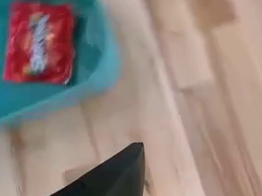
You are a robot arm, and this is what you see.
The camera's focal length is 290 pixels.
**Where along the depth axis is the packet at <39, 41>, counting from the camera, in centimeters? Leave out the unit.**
31.7

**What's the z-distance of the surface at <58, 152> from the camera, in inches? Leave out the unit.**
12.2

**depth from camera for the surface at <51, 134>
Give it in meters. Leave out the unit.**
0.316

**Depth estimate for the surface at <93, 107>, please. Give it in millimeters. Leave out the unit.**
308

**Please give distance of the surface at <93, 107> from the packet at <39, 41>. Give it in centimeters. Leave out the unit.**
8.7

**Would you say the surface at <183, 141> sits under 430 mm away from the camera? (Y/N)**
Y

